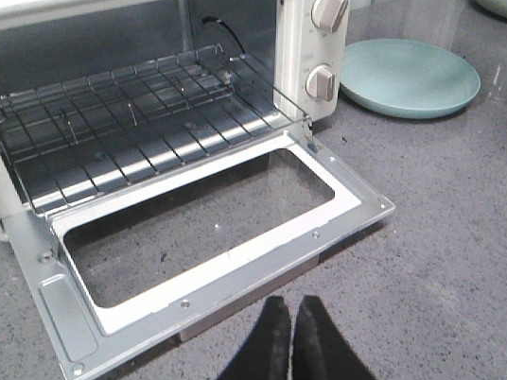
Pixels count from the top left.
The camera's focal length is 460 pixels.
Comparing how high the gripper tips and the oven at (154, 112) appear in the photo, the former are lower.
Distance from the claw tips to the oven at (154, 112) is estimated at 43.0 cm.
